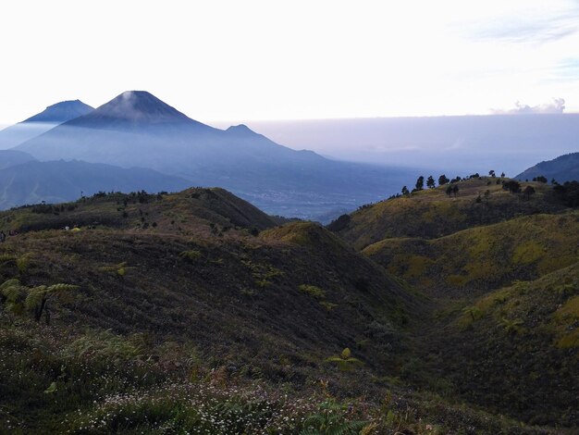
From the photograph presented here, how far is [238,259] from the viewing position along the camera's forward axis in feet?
95.2

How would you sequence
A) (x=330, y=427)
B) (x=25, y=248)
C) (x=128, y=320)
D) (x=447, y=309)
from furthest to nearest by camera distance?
1. (x=447, y=309)
2. (x=25, y=248)
3. (x=128, y=320)
4. (x=330, y=427)

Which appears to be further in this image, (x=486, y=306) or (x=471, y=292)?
(x=471, y=292)

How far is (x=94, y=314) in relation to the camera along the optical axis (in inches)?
548

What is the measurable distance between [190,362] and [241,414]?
4.21 m

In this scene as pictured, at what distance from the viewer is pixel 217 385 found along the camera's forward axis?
27.8 feet

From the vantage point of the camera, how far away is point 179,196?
71750mm

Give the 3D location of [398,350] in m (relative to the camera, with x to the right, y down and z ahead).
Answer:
(7.05, 8.61, 25.31)

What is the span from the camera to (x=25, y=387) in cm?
702

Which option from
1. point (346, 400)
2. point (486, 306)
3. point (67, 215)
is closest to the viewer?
point (346, 400)

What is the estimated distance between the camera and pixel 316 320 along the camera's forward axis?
2502 centimetres

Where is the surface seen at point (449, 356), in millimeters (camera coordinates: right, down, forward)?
(9817, 8515, 23875)

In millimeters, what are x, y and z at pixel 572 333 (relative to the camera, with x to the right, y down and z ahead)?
(15046, 6181, 20781)

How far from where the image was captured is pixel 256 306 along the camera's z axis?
23.3 m

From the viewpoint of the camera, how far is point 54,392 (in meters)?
7.02

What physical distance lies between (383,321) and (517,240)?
1324 inches

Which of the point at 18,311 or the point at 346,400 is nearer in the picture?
the point at 346,400

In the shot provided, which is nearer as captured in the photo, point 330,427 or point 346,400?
point 330,427

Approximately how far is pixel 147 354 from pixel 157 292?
8205 millimetres

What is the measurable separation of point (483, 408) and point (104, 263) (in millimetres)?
19749

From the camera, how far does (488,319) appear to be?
26422 mm

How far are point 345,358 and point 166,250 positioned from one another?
13.2 metres

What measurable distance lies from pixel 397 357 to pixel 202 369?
17371 millimetres
